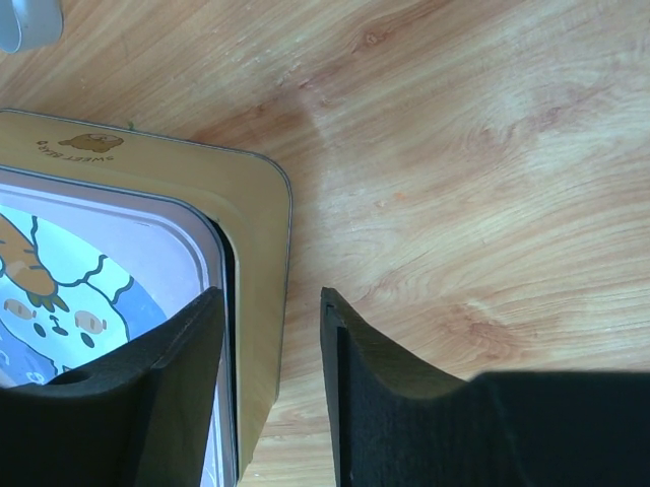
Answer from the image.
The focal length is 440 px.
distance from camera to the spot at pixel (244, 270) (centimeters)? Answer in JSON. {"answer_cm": 16.4}
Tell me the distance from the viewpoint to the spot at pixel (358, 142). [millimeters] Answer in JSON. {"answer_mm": 185}
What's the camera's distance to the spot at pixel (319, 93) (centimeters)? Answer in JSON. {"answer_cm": 17.9}
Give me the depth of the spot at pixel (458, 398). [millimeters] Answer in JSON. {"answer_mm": 38}
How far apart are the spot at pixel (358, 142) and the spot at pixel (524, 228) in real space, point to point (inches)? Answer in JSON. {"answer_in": 3.1}
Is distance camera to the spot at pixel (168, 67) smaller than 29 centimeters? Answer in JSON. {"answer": true}
